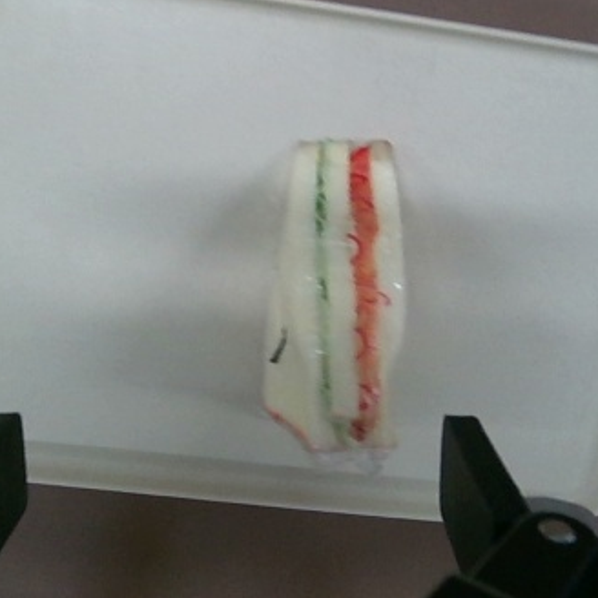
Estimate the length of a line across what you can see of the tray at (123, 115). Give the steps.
True size ≈ 26.9 cm
Edges: (260, 502), (336, 7)
Size in pixels = √((336 - 260)² + (502 - 7)²) = 501 px
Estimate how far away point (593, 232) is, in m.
0.371
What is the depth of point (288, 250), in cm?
32.7
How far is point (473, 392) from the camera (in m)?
0.386
